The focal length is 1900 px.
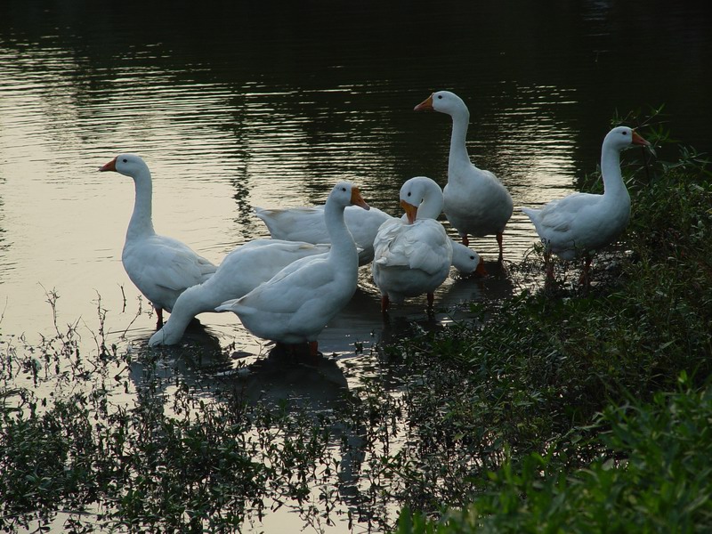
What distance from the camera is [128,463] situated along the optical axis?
12242 millimetres

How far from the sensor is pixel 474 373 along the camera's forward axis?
13.8 metres

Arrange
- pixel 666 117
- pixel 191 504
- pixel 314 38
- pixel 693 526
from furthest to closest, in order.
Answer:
1. pixel 314 38
2. pixel 666 117
3. pixel 191 504
4. pixel 693 526

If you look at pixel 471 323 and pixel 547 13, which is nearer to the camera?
pixel 471 323

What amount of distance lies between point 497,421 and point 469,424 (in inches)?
7.4

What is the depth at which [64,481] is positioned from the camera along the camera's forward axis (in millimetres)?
11508

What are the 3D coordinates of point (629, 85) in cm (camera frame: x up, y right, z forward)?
(347, 525, 3644)

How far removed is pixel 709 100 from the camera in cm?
3303

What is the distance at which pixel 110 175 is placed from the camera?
3064 cm

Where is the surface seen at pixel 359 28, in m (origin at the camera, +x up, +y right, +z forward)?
(6.86, 0.09, 54.72)

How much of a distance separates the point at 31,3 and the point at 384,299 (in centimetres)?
5612

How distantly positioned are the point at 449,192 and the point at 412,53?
86.6 feet

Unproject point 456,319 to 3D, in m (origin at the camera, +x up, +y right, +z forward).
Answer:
(-0.48, 0.91, 17.36)

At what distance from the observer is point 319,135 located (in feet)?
107

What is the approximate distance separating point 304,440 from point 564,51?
33331mm

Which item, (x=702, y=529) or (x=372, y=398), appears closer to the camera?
(x=702, y=529)

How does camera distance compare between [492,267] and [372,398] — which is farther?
[492,267]

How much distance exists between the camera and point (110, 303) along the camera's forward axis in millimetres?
18859

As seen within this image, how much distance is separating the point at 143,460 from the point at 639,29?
127 ft

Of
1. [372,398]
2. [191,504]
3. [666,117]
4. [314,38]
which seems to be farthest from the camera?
[314,38]

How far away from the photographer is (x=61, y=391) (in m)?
14.9

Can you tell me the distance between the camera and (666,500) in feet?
19.6

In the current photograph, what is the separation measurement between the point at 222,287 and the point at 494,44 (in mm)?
32257
